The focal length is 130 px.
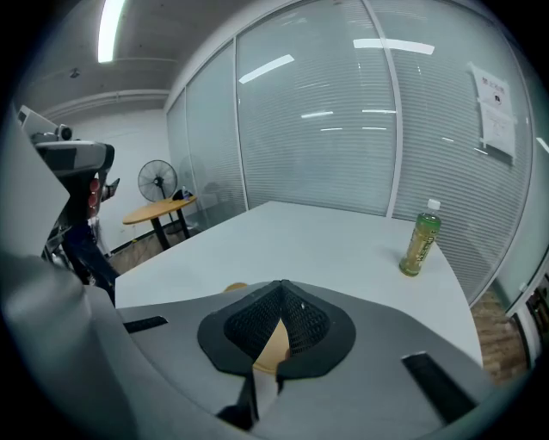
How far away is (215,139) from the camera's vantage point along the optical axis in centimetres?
106.7

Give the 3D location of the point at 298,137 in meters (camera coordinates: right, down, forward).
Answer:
(0.138, -0.488, 0.678)

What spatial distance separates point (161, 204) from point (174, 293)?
1.630 meters

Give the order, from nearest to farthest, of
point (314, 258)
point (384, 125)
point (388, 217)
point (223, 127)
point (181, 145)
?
point (314, 258), point (384, 125), point (388, 217), point (223, 127), point (181, 145)

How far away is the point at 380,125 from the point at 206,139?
145.9cm

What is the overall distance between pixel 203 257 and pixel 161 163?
2469 mm

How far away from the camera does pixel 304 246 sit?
0.417 metres

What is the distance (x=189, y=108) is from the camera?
1.139m

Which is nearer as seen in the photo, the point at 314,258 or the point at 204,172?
the point at 314,258

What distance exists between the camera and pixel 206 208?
1650 millimetres

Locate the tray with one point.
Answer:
[273, 348]

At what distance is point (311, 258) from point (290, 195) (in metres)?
0.566

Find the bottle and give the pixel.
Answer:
(421, 243)

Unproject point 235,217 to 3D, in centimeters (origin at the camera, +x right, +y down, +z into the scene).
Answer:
(-21.8, -1.4, 70.5)

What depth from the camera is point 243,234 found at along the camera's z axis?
52.3cm

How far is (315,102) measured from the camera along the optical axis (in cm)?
54.1

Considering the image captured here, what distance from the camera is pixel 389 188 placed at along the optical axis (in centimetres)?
50.5

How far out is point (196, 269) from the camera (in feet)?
1.151

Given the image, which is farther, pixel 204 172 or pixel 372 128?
pixel 204 172
